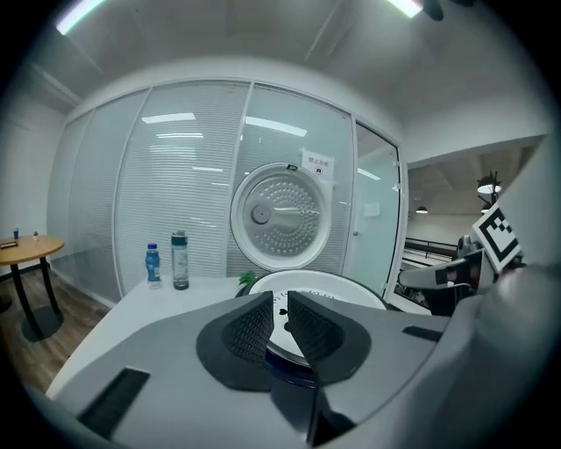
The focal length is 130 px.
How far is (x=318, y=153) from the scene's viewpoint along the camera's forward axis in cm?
109.2

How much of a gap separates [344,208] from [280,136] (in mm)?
882

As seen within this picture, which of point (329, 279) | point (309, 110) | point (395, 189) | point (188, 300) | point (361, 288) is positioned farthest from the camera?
point (395, 189)

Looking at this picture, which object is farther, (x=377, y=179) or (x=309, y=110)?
(x=377, y=179)

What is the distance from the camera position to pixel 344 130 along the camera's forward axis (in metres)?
1.146

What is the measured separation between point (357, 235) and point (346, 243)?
949mm

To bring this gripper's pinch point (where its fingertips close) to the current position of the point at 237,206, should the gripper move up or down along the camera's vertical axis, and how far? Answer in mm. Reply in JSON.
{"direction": "up", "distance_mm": 95}

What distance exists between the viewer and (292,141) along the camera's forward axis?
3.378 feet

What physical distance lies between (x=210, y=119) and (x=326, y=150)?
3.462 ft

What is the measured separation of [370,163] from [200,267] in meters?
2.115

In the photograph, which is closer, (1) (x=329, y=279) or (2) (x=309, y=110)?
(1) (x=329, y=279)

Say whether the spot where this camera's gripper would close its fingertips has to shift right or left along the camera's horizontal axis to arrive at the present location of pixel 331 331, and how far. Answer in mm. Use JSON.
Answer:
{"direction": "right", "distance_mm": 19}

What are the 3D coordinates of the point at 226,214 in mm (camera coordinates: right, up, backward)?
(-397, 88, -945)

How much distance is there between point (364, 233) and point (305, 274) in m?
2.082

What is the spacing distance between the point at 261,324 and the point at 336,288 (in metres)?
0.243

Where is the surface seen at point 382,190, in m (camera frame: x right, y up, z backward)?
(1.456, 0.505, -1.583)

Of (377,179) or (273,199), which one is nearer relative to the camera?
(273,199)

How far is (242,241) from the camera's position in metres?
0.275

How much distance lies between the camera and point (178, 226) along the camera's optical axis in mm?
861

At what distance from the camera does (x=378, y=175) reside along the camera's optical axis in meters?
1.458

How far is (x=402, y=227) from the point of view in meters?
1.417

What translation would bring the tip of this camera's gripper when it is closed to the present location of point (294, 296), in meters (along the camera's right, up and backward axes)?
(0.003, -0.002, 0.014)

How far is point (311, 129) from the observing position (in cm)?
106.4

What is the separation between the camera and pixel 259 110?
37.19 inches

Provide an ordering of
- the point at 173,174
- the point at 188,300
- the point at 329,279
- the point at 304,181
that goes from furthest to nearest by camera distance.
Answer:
the point at 173,174
the point at 188,300
the point at 304,181
the point at 329,279

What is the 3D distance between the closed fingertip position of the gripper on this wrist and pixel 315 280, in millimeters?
201

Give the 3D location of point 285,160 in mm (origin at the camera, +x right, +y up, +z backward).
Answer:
(43, 539, -1028)
